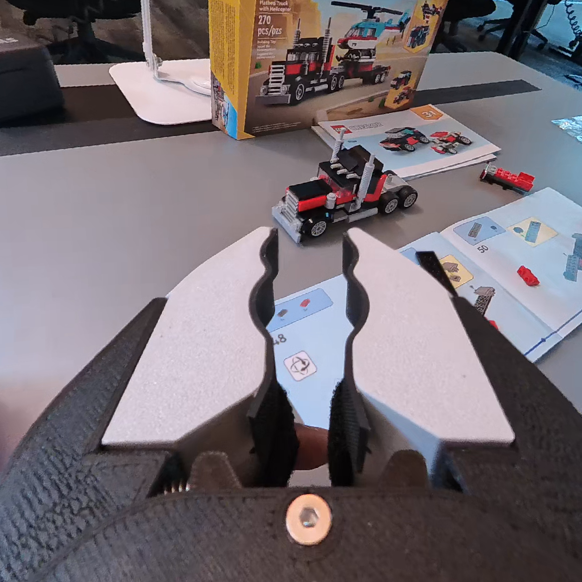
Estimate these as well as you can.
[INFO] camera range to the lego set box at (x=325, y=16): 33.6 centimetres.
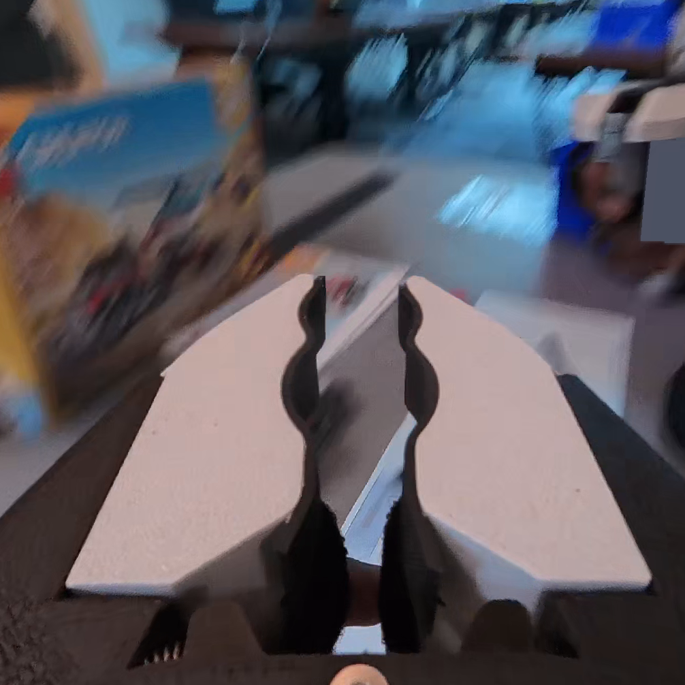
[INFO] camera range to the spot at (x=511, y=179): 75.9 centimetres.
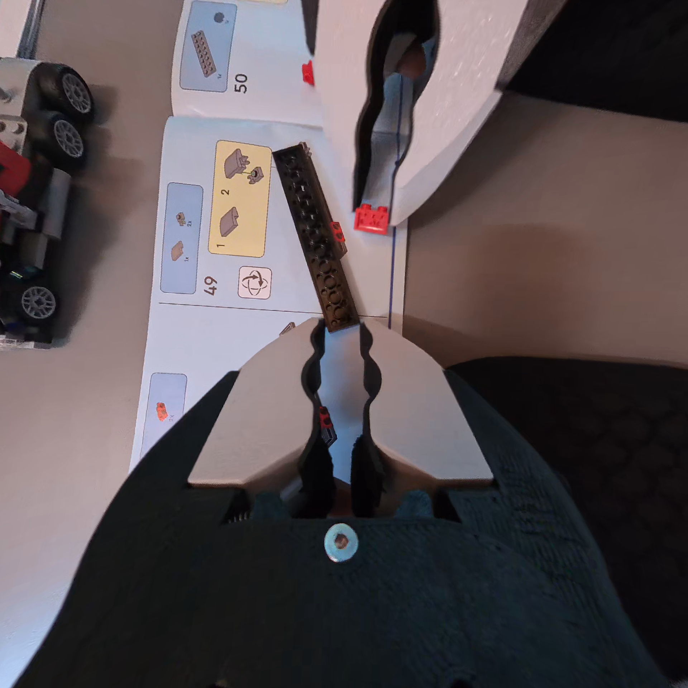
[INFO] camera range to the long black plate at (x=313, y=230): 14.5 centimetres.
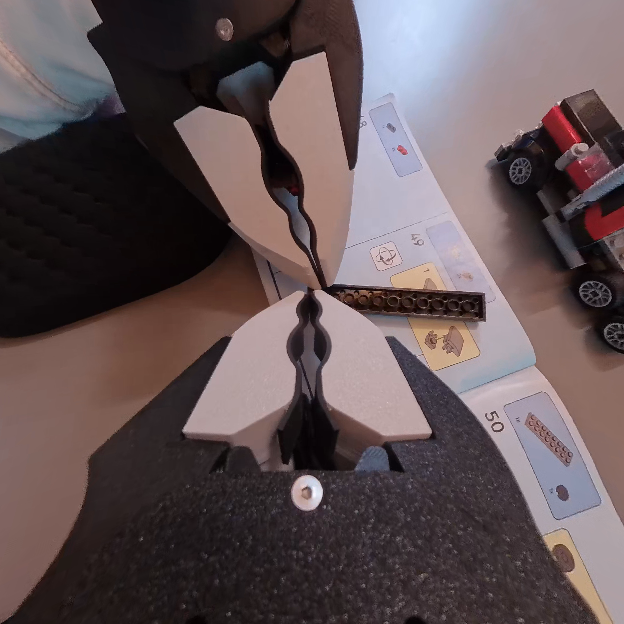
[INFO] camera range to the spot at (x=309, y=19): 9.2 centimetres.
